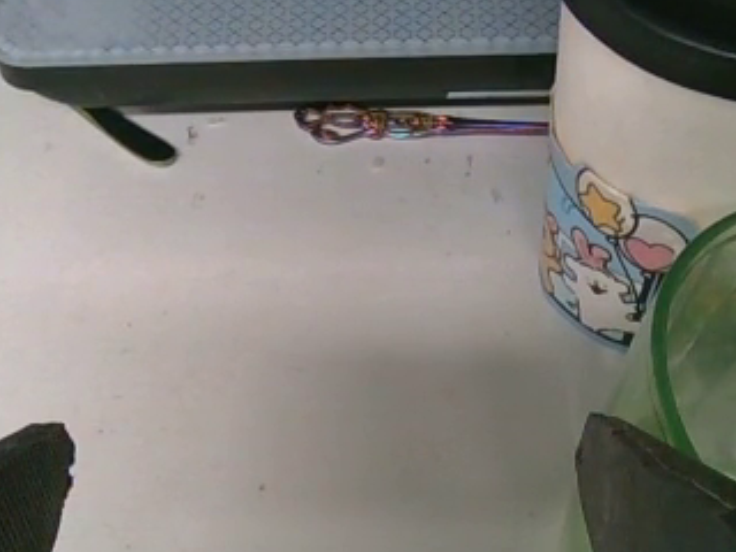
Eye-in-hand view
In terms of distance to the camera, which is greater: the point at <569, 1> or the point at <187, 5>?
point at <187, 5>
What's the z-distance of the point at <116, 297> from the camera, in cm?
26.8
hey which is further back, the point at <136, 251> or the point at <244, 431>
point at <136, 251>
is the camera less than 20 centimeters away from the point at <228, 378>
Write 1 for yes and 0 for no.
0
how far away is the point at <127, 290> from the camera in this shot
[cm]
27.0
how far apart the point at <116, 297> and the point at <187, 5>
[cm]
9.0
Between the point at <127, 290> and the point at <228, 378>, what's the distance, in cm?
4.5
